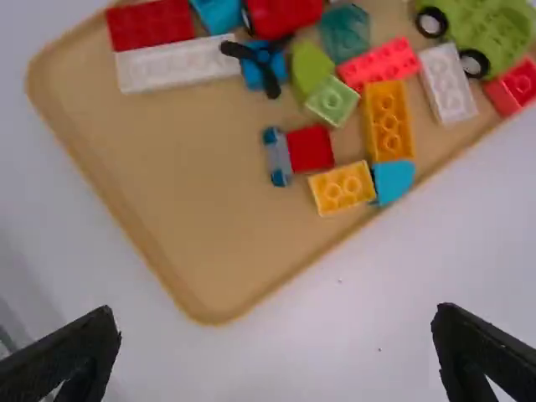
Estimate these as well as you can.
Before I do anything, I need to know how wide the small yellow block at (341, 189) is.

35 millimetres.

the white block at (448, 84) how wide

35 millimetres.

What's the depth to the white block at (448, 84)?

275 millimetres.

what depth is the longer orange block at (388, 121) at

264 millimetres.

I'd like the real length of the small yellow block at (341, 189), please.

49 millimetres.

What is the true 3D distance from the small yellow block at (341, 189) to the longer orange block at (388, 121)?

68 millimetres.

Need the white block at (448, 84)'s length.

66 millimetres.

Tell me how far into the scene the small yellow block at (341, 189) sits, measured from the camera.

260 millimetres.

